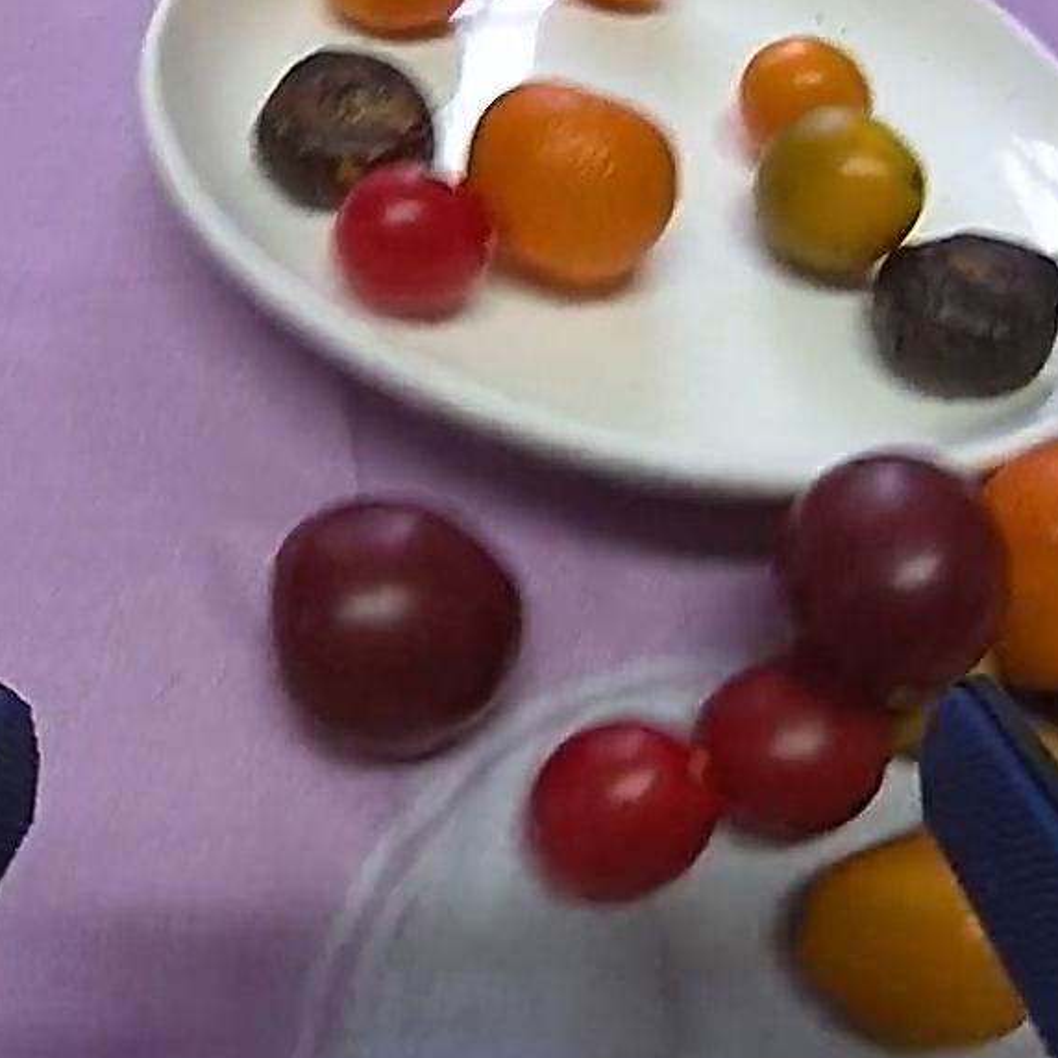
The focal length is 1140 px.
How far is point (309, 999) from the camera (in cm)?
15.5
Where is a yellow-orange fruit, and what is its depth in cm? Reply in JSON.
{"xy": [899, 940], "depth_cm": 14.2}
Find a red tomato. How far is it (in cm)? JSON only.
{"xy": [409, 235], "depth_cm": 22.0}
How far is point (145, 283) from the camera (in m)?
0.244
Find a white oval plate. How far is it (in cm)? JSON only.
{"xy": [1029, 91], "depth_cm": 30.0}
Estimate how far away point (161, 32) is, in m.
0.248
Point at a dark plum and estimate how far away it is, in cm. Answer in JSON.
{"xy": [391, 626], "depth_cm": 16.4}
